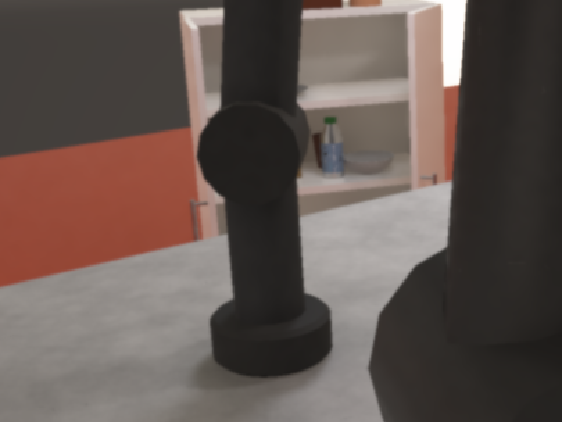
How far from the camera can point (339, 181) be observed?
2.181 metres

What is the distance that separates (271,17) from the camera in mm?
609

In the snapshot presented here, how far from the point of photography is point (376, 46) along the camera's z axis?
92.06 inches

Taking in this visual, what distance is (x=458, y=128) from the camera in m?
0.287

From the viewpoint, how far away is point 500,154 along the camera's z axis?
0.852 ft

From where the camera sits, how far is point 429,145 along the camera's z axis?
6.586 feet

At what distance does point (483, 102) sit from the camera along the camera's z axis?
26.5 cm
